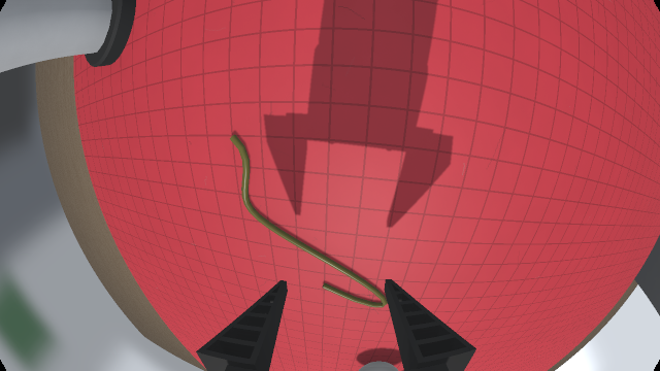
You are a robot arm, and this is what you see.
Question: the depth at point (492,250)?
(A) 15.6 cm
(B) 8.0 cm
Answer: (A) 15.6 cm

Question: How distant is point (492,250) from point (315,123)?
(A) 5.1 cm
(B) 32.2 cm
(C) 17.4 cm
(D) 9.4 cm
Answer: (C) 17.4 cm

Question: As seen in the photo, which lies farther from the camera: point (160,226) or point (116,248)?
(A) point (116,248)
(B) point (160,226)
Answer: (A) point (116,248)

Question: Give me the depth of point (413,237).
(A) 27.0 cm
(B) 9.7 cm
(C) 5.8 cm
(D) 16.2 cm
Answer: (D) 16.2 cm

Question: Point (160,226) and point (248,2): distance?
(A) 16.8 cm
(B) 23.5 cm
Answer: (B) 23.5 cm

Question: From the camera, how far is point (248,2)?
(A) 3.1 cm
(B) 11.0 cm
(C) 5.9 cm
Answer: (B) 11.0 cm

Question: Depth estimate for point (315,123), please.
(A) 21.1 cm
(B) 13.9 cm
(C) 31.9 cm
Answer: (B) 13.9 cm

